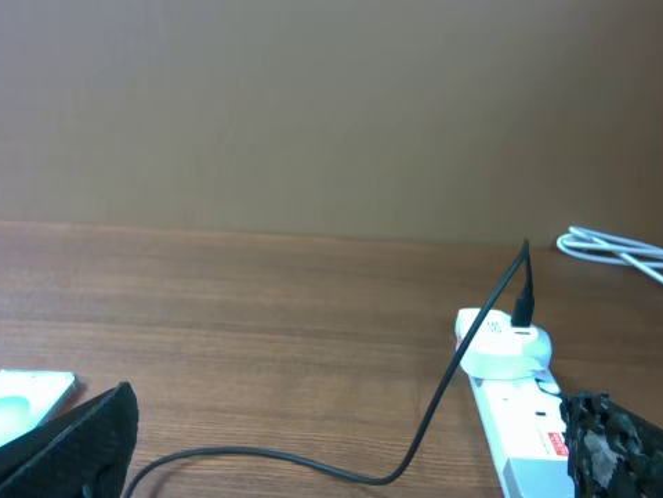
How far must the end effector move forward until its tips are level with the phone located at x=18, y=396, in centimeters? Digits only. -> 17.5
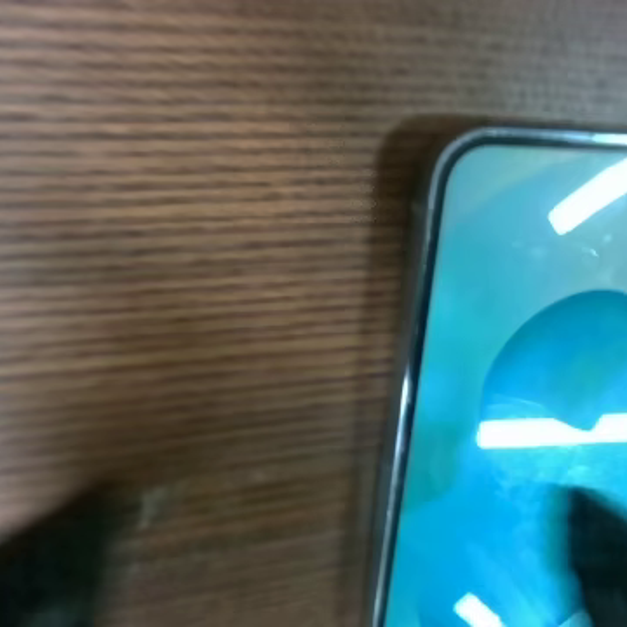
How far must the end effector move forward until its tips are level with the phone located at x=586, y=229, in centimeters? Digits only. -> 2.1
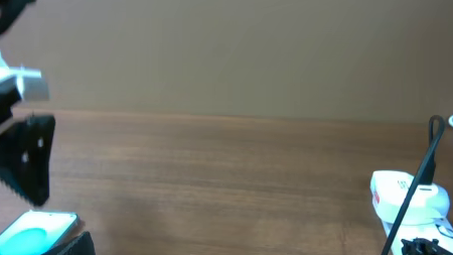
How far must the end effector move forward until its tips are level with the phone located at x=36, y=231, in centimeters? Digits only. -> 19.5
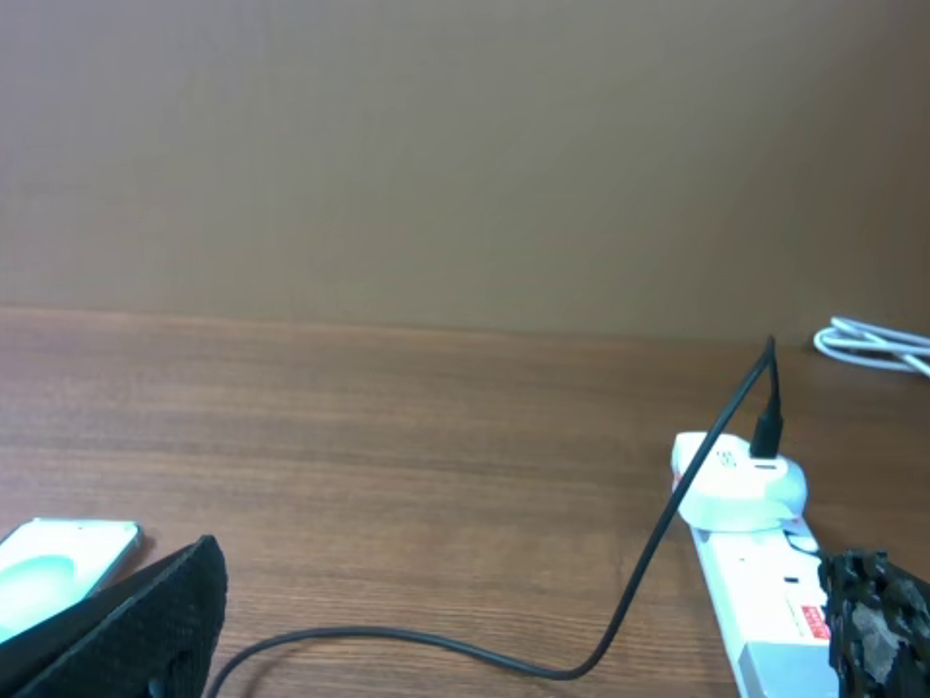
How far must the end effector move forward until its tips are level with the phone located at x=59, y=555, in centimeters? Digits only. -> 17.5
